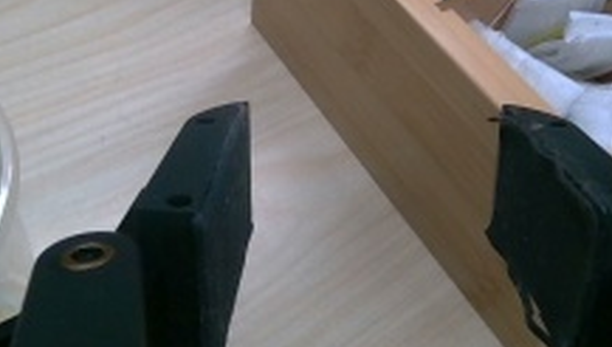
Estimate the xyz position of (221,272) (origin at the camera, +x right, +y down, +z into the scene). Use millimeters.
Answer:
(-11, 13, 84)

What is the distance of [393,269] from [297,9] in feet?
0.315

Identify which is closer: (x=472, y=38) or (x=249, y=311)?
(x=472, y=38)

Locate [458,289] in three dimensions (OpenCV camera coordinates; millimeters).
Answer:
(50, 38, 204)

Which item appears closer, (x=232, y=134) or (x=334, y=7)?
(x=232, y=134)

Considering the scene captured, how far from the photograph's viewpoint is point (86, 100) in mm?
226

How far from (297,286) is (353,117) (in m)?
0.061

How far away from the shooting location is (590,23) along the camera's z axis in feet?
0.554

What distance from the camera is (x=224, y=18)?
25.5 centimetres

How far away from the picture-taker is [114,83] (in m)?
0.232

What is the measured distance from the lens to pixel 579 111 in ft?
0.535

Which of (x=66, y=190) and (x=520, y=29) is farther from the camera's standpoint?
(x=66, y=190)

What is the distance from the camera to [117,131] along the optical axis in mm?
221

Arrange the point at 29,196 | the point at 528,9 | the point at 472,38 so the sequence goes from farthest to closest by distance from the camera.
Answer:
the point at 29,196
the point at 528,9
the point at 472,38

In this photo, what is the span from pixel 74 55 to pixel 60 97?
2.1 cm

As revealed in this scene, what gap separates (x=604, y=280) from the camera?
75mm

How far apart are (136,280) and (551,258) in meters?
0.055

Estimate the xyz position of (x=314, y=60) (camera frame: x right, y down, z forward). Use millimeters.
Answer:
(3, -41, 221)

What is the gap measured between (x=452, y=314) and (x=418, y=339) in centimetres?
1.5

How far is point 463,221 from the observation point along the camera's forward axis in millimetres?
184

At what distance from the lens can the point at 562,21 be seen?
187 mm

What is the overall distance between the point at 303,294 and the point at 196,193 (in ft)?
0.407

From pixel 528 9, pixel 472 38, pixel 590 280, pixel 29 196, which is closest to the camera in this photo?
pixel 590 280
